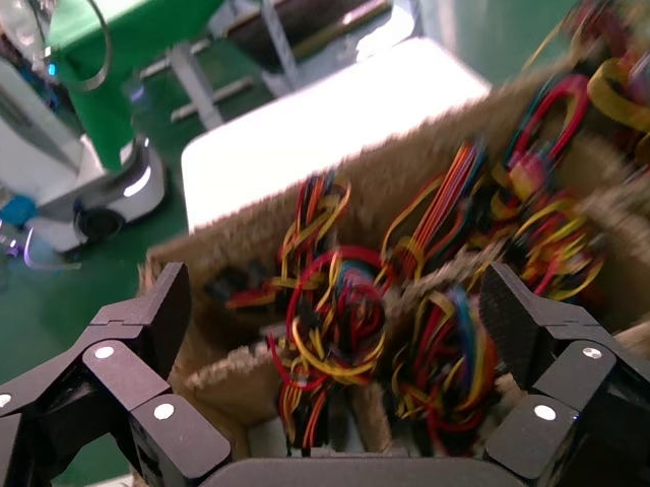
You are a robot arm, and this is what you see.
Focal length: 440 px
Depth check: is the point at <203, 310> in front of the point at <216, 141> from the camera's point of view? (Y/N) Y
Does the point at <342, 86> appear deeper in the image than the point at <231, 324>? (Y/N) Y
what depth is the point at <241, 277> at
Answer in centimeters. Its depth is about 31cm.
